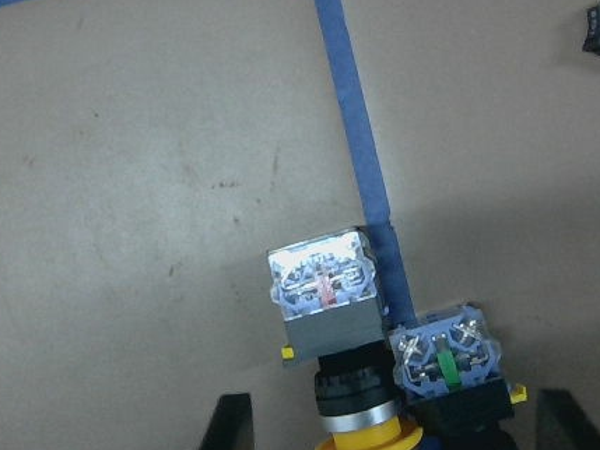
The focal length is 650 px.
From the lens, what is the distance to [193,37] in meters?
0.253

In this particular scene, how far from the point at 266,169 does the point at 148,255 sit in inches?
2.25

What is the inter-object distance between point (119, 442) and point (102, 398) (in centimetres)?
1.8

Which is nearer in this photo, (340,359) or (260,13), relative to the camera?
(340,359)

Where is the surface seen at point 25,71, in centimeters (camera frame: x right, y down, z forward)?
(-10.9, -6.1, 26.3)

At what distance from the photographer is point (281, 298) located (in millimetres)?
224

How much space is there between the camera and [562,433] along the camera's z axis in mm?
131

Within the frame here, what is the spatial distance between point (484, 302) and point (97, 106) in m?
0.169

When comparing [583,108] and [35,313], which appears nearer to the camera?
[583,108]

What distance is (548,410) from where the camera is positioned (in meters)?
0.141

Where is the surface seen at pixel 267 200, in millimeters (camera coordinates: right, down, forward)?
(-12, -10, 252)

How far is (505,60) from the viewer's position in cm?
23.8

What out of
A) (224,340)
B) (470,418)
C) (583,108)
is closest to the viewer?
(470,418)

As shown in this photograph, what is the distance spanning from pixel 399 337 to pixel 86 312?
12.5cm

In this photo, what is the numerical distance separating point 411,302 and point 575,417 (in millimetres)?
114

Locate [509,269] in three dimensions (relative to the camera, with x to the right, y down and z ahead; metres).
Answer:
(0.079, 0.017, 0.242)

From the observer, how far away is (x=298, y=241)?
25.2 cm

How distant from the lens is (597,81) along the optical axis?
0.234 metres

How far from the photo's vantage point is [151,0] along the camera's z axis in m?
0.255

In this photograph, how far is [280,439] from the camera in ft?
0.839

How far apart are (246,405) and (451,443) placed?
101 mm

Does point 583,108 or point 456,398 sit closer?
point 456,398

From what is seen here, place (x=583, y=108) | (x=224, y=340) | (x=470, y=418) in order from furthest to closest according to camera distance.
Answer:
(x=224, y=340) > (x=583, y=108) > (x=470, y=418)
